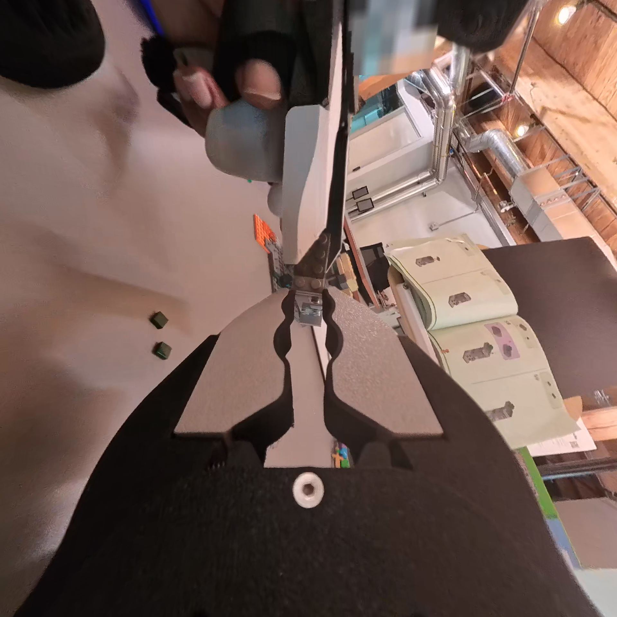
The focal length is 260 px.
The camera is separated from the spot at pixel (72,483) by 10.0 cm.
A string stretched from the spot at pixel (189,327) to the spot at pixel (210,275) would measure 6.0 cm.
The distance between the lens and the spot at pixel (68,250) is 12.4 cm.
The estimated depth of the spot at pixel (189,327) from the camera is 18.2 cm.
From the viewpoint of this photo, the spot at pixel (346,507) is 4.7 cm away.
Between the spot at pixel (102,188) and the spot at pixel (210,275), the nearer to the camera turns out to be the spot at pixel (102,188).
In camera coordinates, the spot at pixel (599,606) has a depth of 280.3 cm.
